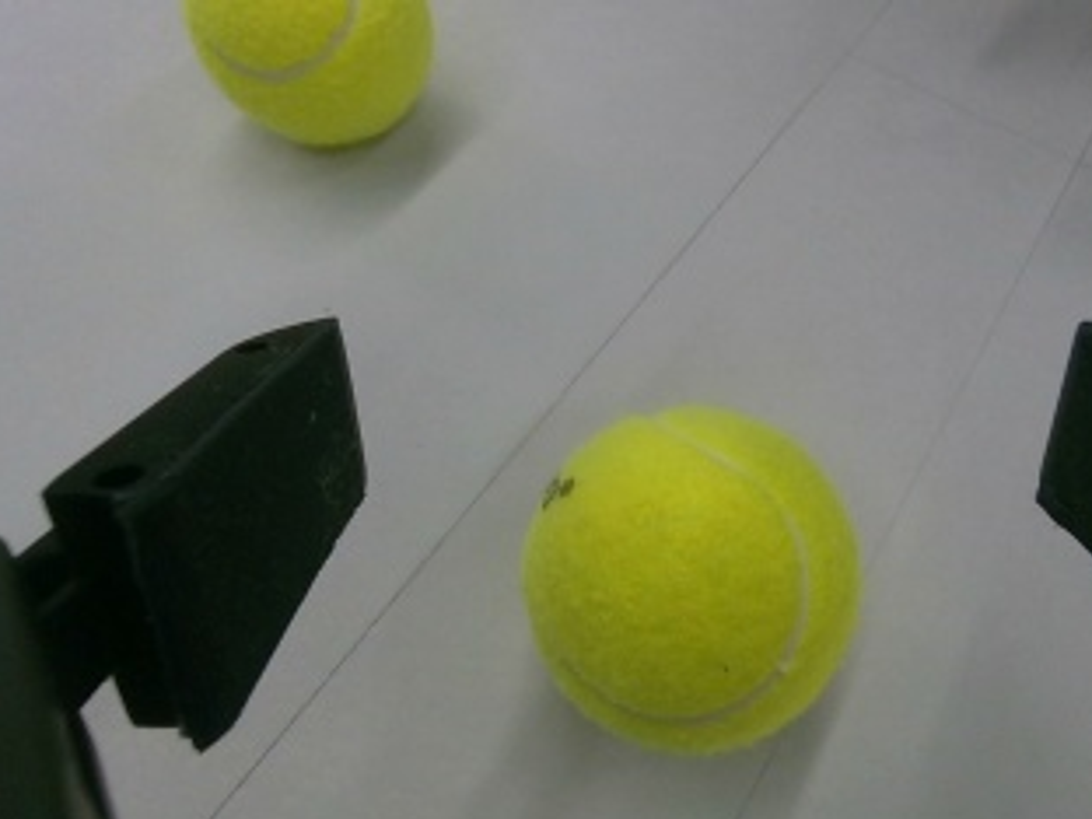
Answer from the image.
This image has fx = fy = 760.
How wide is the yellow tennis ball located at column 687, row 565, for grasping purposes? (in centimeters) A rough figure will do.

My estimate is 6 cm.

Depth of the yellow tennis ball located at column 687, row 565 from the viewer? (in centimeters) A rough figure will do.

Somewhere near 12 cm.

